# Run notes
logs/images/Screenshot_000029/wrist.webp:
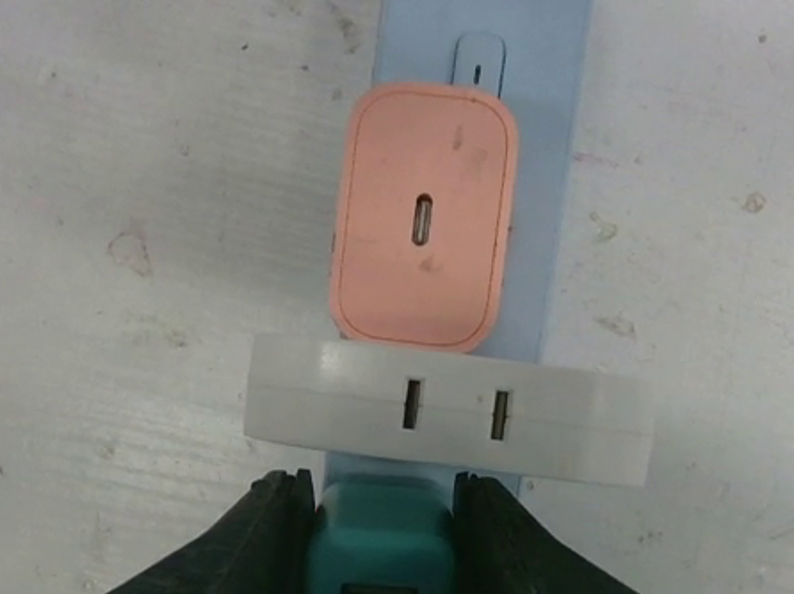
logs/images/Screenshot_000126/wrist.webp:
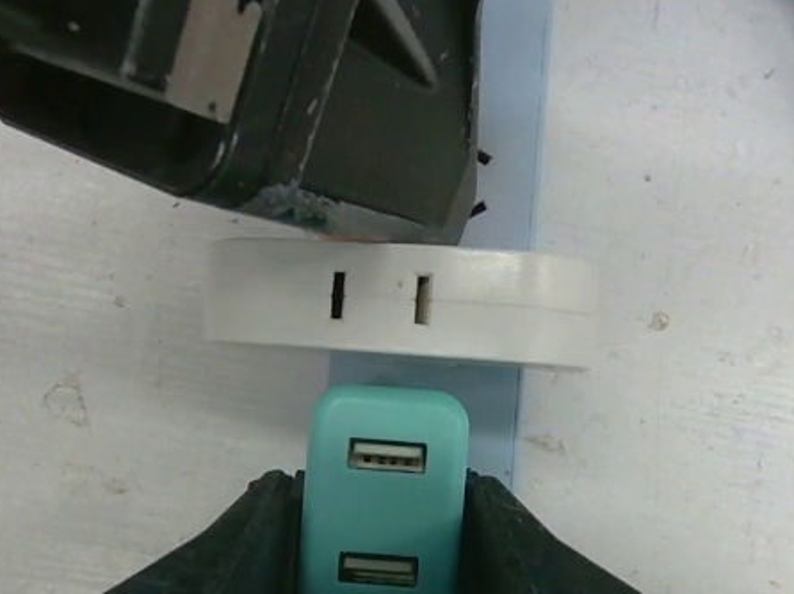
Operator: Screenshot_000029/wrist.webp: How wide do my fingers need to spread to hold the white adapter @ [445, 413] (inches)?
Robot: 0.6 inches.
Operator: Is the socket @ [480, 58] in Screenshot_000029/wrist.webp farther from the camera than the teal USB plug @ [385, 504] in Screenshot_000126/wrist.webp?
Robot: Yes.
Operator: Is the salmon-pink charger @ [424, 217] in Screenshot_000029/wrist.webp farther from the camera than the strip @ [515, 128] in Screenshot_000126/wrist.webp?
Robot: No.
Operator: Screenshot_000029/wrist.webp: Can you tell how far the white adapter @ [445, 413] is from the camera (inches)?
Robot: 4.4 inches.
